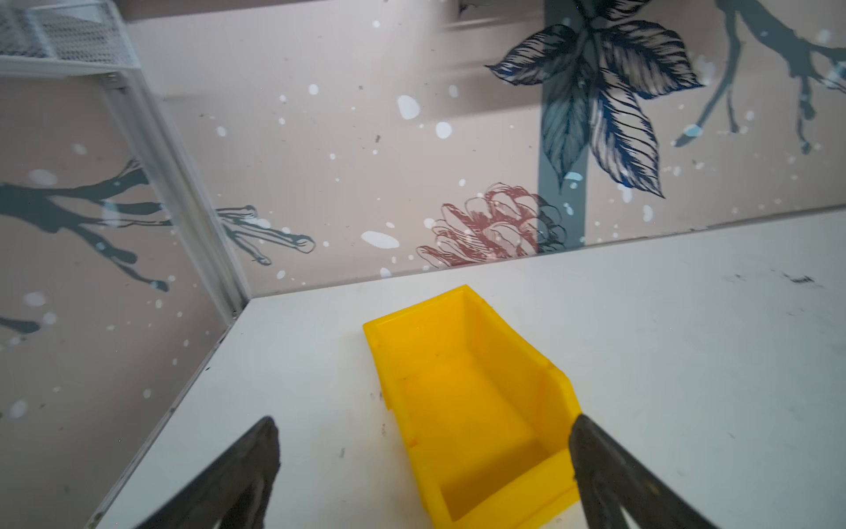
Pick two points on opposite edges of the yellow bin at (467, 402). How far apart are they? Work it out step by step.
Actual span ≈ 12.2 cm
Edges: (403, 442), (570, 382)
Span in the image = √((570 - 403)² + (442 - 382)²) = 177 px
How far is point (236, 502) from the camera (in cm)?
7.7
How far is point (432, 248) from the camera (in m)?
0.535
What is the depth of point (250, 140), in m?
0.439
